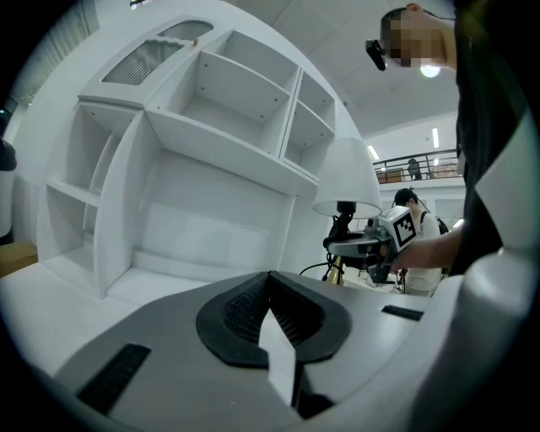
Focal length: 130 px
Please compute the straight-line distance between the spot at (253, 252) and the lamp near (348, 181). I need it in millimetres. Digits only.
531

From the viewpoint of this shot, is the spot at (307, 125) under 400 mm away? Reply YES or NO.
NO

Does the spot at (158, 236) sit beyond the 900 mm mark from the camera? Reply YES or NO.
NO

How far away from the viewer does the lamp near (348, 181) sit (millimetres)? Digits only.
205

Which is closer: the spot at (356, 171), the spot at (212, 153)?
spot at (356, 171)

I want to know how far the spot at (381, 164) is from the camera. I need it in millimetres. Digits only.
2835

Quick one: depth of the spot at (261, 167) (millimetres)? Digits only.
436

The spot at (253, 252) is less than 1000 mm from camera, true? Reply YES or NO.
YES

